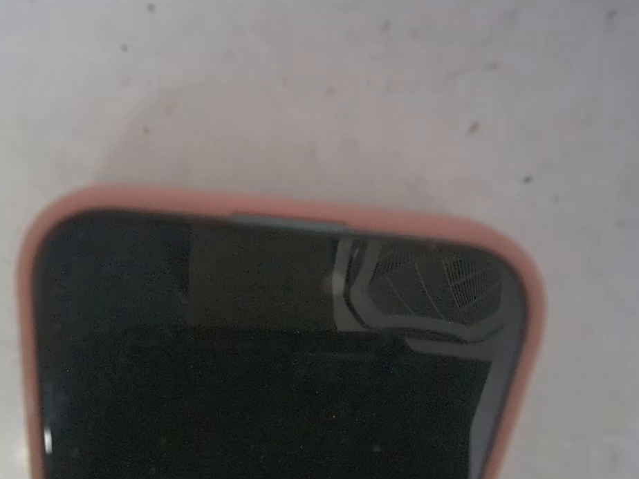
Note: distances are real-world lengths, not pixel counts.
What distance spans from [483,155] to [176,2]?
0.051 m

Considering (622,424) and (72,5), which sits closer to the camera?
(72,5)

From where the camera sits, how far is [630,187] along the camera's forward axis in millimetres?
83

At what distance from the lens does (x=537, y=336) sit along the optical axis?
8.2cm

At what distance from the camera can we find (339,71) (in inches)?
2.95

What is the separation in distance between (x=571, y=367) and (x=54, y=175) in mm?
93

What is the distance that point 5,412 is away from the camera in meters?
0.077

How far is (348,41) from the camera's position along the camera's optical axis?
0.244 feet

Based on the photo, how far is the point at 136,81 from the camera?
2.81 inches

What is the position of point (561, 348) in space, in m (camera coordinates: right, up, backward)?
(0.040, -0.018, -0.086)

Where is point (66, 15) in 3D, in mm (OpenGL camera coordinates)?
(-38, 31, -69)

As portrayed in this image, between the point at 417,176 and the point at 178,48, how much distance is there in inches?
1.61

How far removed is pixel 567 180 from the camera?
81 millimetres

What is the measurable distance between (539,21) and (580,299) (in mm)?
41

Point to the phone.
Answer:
(253, 413)

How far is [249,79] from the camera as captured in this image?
0.073 metres
